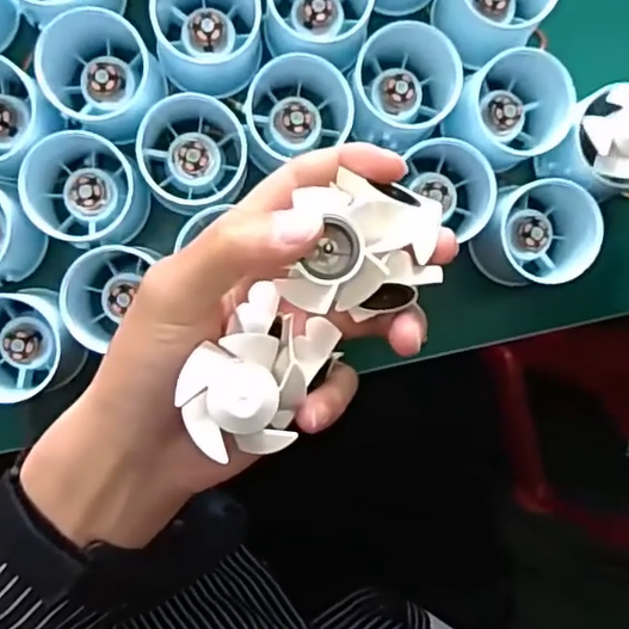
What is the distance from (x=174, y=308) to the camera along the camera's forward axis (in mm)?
236

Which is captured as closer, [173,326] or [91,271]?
[173,326]

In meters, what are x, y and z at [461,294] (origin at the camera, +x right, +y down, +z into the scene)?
(0.082, -0.011, 0.392)

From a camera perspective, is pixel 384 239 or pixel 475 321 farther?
pixel 475 321

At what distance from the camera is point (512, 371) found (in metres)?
1.064

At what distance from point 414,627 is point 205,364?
0.393 metres

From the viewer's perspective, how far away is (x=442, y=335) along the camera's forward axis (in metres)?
0.395

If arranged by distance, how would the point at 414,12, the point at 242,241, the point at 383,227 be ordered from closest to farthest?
the point at 242,241 → the point at 383,227 → the point at 414,12

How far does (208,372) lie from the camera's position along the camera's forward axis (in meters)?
0.239

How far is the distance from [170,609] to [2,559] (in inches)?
10.02

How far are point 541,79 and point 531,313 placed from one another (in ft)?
0.413

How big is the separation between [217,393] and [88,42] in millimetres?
223

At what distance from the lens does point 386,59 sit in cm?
37.4

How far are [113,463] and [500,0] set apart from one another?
0.289 meters

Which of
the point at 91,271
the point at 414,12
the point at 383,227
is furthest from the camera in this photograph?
the point at 414,12

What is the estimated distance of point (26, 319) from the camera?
14.13 inches

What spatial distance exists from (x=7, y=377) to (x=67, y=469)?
12.0 centimetres

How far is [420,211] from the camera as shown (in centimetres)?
26.2

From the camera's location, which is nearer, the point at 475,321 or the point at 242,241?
the point at 242,241

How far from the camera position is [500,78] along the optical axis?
37.9 centimetres

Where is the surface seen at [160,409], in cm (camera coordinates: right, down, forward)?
(-5.6, 3.5, 25.4)

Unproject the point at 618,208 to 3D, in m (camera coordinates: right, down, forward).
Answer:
(0.170, -0.059, 0.391)

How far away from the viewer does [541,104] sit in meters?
0.374
